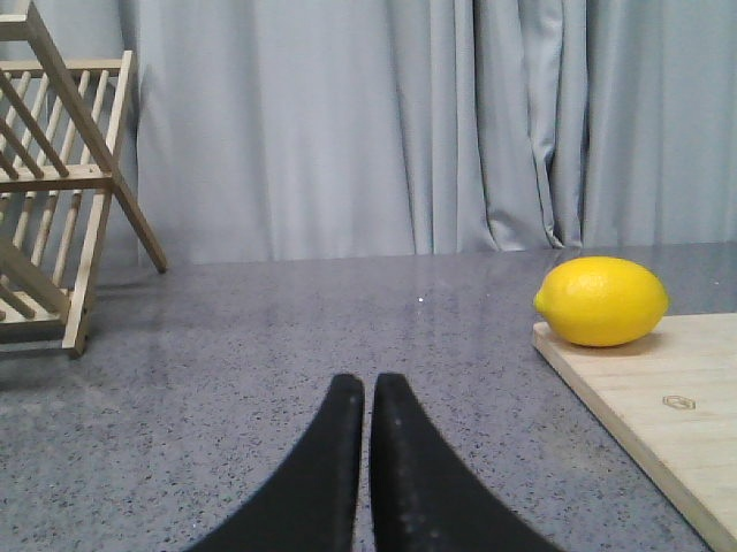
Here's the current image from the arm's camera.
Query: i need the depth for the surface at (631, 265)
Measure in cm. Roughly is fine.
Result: Approximately 40 centimetres.
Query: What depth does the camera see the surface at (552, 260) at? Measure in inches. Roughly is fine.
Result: Approximately 29 inches.
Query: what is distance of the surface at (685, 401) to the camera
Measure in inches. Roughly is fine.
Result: Approximately 13 inches.
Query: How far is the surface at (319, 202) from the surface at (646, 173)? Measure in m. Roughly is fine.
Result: Approximately 0.46 metres.
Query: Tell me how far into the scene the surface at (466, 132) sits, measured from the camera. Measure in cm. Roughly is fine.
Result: Approximately 73 centimetres.
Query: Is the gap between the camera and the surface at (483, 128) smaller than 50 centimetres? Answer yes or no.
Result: No.
